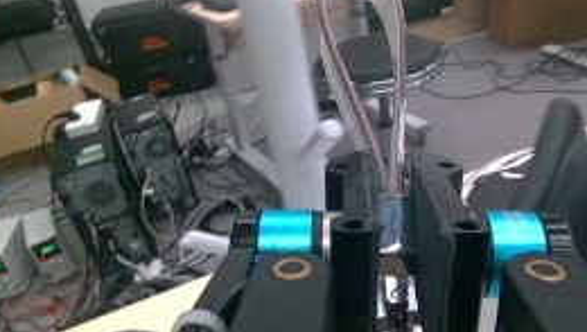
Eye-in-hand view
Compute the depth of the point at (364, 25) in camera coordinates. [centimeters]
The camera is 190.1 cm from the point at (364, 25).

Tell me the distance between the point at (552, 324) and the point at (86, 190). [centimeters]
Looks like 145.3 cm.

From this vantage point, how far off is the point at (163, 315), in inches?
Somewhere near 16.8 in.

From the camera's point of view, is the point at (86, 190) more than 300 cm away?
No

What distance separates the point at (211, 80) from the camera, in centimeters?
Around 268.9 cm.

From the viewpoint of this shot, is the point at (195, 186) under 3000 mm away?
Yes

